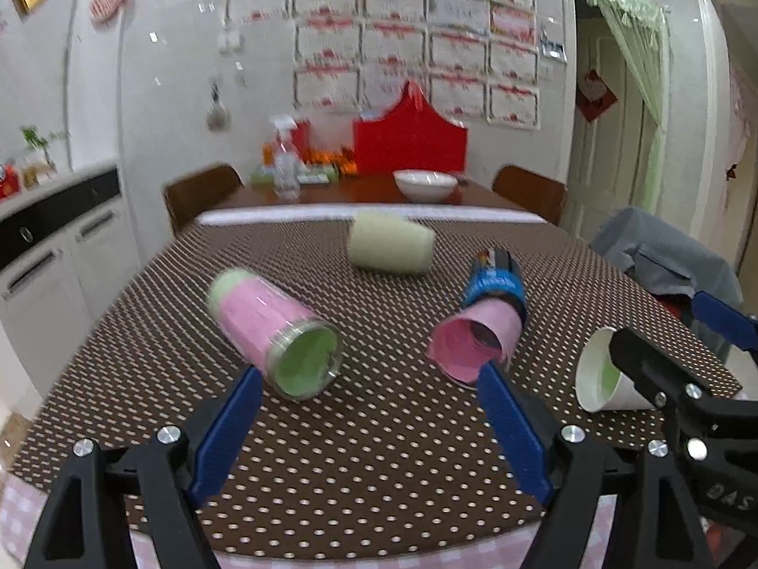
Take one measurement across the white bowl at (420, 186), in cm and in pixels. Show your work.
Real span ≈ 15.4 cm
Edge pixels: (397, 186), (457, 186)
Span in pixels = 457 - 397 = 60 px
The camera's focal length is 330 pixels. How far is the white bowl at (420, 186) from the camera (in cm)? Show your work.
Depth = focal length * real span / span in pixels = 330 * 15.4 / 60 = 84.7 cm
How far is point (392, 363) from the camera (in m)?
0.295
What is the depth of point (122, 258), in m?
1.206
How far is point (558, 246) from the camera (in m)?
0.582
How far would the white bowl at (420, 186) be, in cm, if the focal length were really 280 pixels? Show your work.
Depth = focal length * real span / span in pixels = 280 * 15.4 / 60 = 71.9 cm
